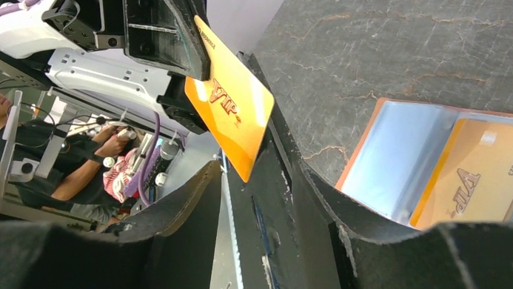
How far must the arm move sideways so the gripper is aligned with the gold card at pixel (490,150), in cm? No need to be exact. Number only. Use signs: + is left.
-15
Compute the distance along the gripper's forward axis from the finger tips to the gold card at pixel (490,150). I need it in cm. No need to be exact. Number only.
4
